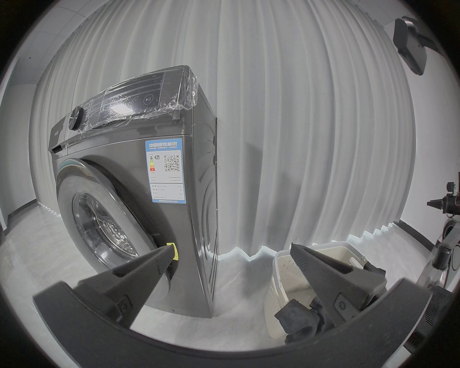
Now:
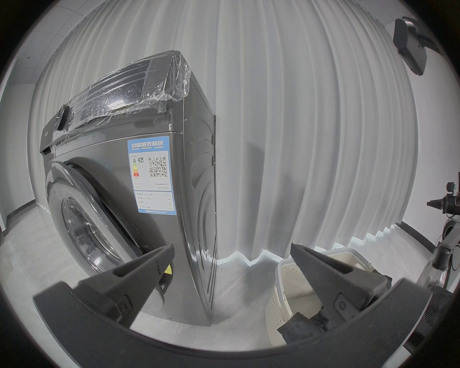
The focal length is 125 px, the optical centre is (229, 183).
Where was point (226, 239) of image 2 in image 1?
[226, 235]
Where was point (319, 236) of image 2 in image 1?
[316, 233]
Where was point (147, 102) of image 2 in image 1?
[164, 110]
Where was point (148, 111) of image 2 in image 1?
[164, 117]
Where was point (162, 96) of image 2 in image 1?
[176, 106]
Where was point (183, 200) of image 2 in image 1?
[191, 191]
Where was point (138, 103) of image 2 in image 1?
[156, 111]
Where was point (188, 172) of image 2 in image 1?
[195, 168]
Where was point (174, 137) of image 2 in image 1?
[185, 139]
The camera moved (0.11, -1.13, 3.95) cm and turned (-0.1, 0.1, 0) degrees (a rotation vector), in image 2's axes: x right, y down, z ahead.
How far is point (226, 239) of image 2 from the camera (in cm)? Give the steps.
Match in image 1: (226, 235)
Lens distortion: small
Corrected for the turn = (226, 235) rotated by (0.1, -0.1, 0) degrees = (226, 235)
Disparity in y = 235 − 239 = -4 px, too small to triangulate
Depth by eye ≈ 70.6 cm
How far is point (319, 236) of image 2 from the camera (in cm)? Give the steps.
Match in image 1: (316, 233)
Lens distortion: too large to triangulate
Depth by eye ≈ 64.9 cm
